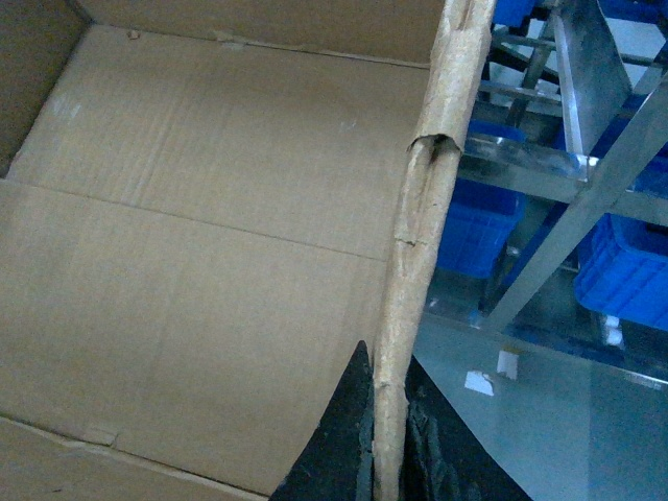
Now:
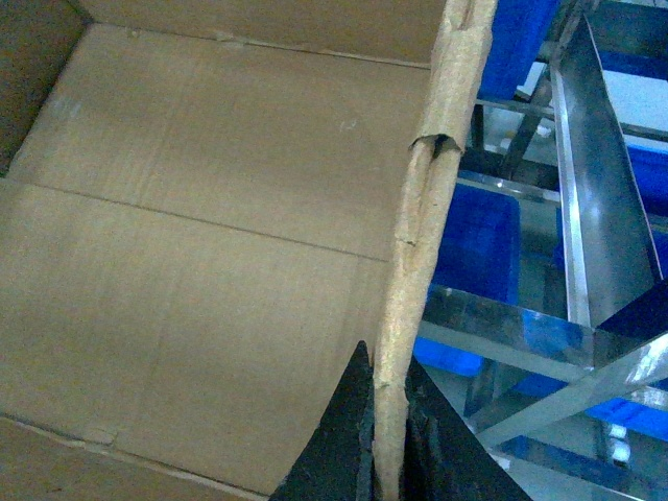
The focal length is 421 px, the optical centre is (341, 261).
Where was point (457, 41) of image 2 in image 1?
moved
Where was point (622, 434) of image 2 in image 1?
[616, 324]
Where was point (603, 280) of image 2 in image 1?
[596, 135]
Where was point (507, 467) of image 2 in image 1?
[515, 373]
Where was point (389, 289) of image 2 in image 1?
moved
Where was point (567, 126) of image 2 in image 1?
[566, 54]
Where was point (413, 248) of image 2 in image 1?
moved
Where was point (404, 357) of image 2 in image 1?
on the gripper
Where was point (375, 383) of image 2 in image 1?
on the gripper
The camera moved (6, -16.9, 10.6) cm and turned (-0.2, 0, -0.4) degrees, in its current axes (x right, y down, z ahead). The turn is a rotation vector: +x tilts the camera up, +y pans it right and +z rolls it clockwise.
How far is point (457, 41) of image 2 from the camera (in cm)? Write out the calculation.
Same point in image 1: it moved, so can't triangulate
Depth by eye ≈ 8.9 cm
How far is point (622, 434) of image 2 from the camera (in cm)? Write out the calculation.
Same point in image 1: (616, 324)
Lens distortion: small
With the camera's turn undone = (616, 324) rotated by (0.2, 0, 0.4) degrees = (615, 324)
Shift in y = 324 - 434 = -110 px
Pixels from centre = 324 - 261 = 63 px
Depth = (focal length × move down - pixels from centre × move ahead) / shift = (421 × (-16.9) - 63 × 10.6) / (-110) = (-7114.9 - 667.8) / (-110) = -7782.7 / (-110) = 70.8 cm
